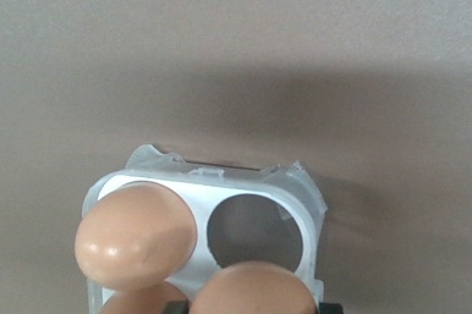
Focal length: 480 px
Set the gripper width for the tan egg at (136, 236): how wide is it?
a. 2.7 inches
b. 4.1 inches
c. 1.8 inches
c.
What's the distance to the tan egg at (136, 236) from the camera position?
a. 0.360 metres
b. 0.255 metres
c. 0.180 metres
c.
